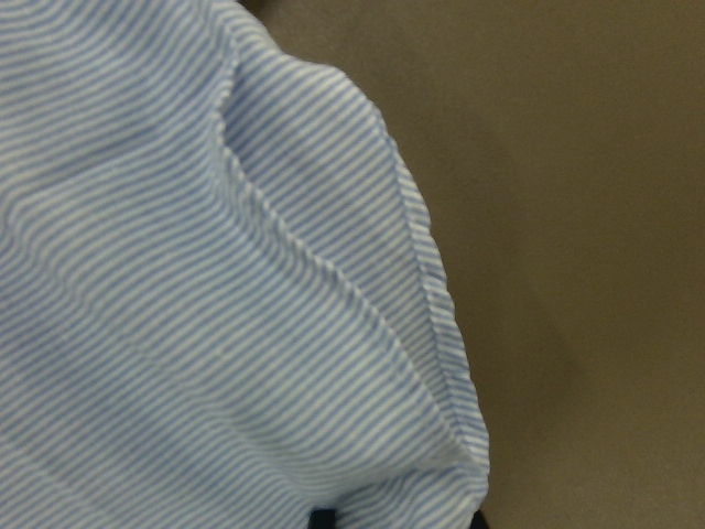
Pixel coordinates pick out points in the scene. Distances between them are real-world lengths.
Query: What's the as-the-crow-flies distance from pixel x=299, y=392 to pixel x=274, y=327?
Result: 1.6 cm
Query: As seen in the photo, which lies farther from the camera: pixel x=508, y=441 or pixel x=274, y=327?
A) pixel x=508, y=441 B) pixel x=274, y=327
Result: A
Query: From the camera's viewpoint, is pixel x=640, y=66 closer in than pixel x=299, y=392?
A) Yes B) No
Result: B
